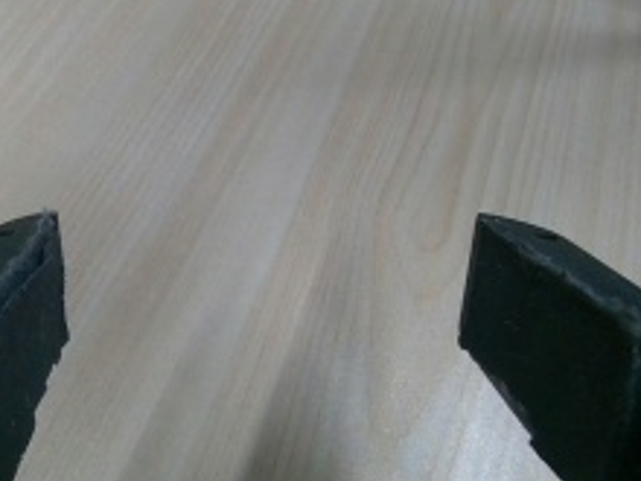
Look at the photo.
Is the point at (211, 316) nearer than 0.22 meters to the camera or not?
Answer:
yes
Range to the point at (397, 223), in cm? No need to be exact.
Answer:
17 centimeters
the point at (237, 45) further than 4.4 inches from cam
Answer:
yes
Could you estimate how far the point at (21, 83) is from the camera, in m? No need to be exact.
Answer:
0.17 meters
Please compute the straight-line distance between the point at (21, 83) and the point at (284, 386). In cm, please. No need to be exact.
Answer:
12 centimeters
